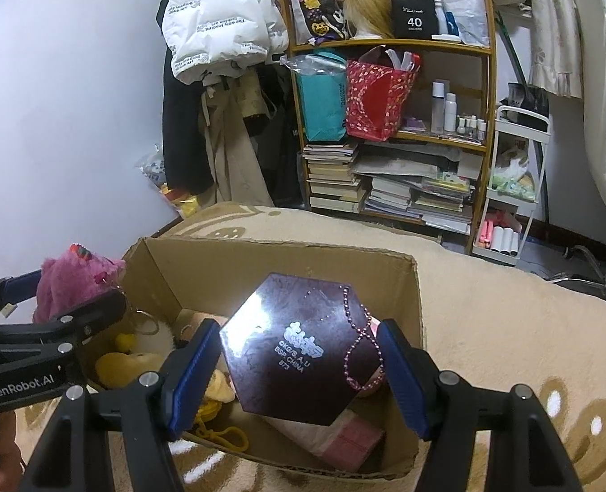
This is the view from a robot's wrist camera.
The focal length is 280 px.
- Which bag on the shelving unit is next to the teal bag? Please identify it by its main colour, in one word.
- Red
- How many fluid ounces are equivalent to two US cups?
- 16 US fluid ounces
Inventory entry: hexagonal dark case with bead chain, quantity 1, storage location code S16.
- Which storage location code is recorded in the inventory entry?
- The recorded storage location code is S16.
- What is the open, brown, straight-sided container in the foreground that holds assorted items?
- A cardboard box
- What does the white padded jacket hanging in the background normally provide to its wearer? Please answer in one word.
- Warmth
- Quick one: depth of the spot at (300, 80) in cm?
- 79.5 cm
- Next: the spot at (268, 117) or the box seen at (277, 259), which is closer to the camera?
- the box seen at (277, 259)
